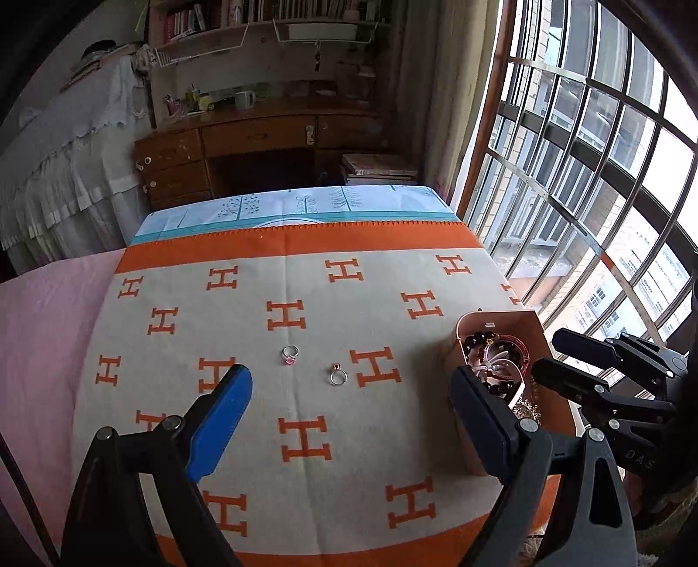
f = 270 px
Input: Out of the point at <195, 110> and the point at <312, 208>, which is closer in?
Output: It's the point at <312, 208>.
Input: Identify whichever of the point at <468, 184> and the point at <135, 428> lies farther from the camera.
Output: The farther one is the point at <468, 184>.
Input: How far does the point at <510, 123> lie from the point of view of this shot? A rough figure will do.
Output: Estimated at 67 centimetres.
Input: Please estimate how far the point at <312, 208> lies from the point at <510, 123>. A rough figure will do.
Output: Roughly 80 centimetres.
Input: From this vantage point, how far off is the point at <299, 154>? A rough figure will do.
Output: 109 centimetres or so.
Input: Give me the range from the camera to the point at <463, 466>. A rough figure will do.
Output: 21 centimetres.
